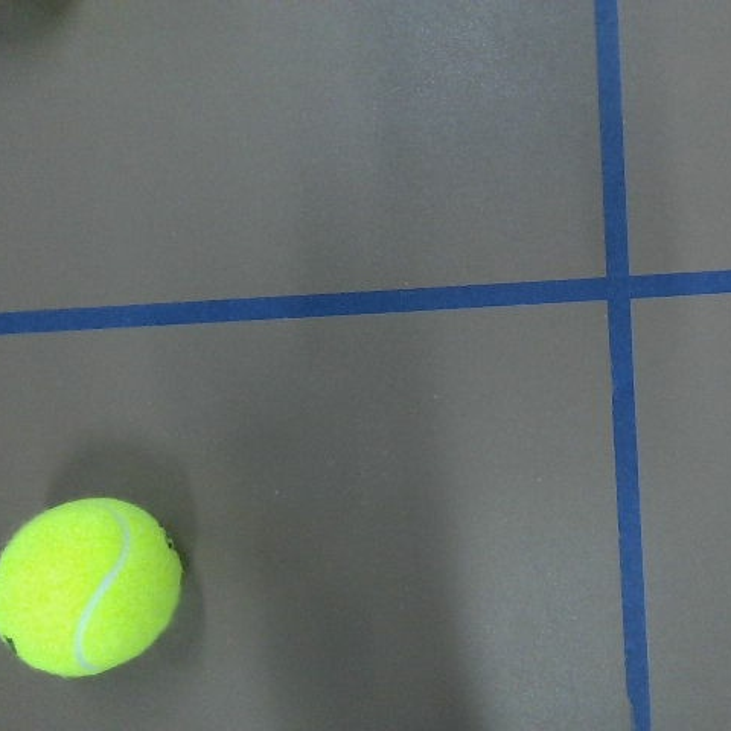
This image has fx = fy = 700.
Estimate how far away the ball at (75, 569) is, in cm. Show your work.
Physical size ≈ 6.7 cm
Edges: (46, 511), (122, 663)
Apparent size = √((122 - 46)² + (663 - 511)²) = 170 px
Depth = focal length × physical size / apparent size = 700 × 6.7 / 170 = 27.6 cm
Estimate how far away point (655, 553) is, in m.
0.316
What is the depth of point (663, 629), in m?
0.317
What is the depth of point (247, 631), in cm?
32.1
